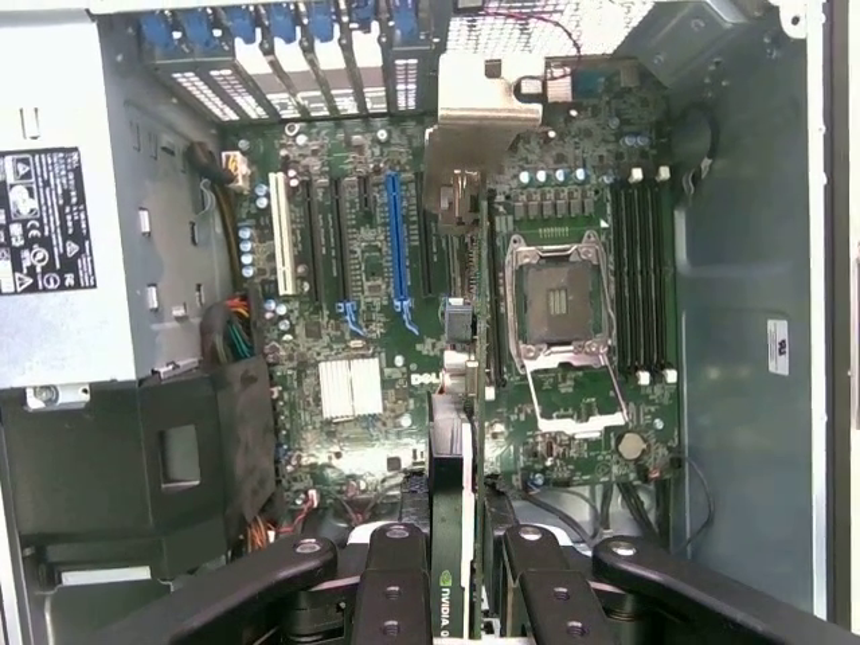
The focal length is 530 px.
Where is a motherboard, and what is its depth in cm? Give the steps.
Position in the image: (368, 289)
Opposite edges: (262, 308), (674, 264)
Size in the image = √((674 − 262)² + (308 − 264)²) = 414 px
Actual size ≈ 30.7 cm
Depth = focal length × actual size ÷ size in the image = 530 × 30.7 ÷ 414 = 39.3 cm
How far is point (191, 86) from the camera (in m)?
0.301
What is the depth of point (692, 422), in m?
0.390
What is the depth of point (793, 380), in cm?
27.5
